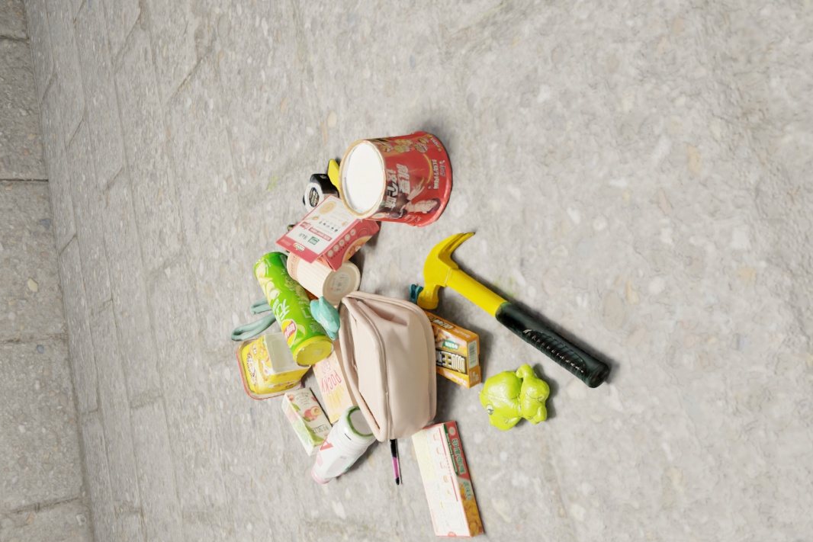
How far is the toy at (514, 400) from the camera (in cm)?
87.6
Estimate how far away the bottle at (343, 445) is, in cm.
118.2
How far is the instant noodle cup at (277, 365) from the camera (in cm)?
128.0
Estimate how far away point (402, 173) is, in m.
0.930
